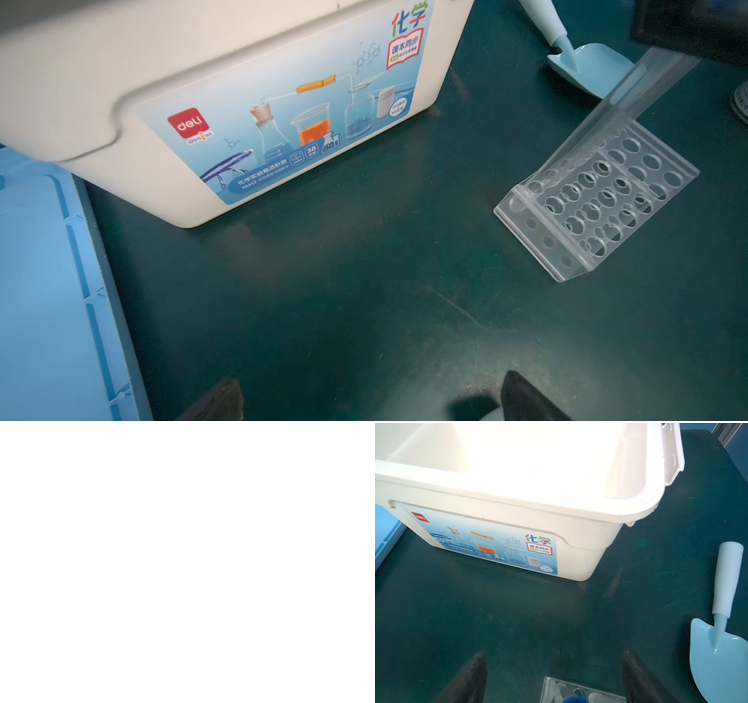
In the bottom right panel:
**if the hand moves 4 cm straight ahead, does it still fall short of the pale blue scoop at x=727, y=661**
yes

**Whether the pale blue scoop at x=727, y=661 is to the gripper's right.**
yes

